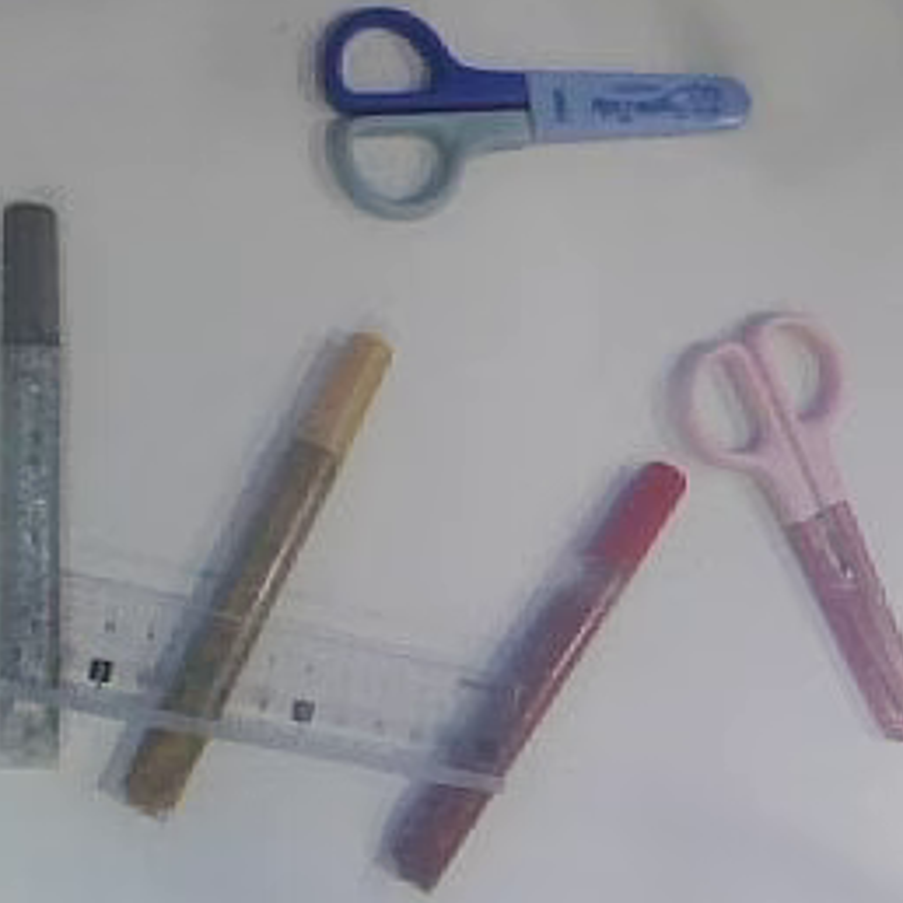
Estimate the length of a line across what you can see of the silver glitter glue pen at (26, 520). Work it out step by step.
True size ~ 13.0 cm
Endpoints: (26, 204), (26, 764)
Size in the image = 764 - 204 = 560 px
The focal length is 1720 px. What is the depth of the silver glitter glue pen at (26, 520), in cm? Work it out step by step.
Depth = focal length * true size / size in the image = 1720 * 13.0 / 560 = 39.9 cm
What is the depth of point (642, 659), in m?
0.46
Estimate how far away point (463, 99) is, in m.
0.44
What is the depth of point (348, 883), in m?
0.43
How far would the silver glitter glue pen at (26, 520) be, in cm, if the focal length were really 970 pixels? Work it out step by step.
Depth = focal length * true size / size in the image = 970 * 13.0 / 560 = 22.5 cm
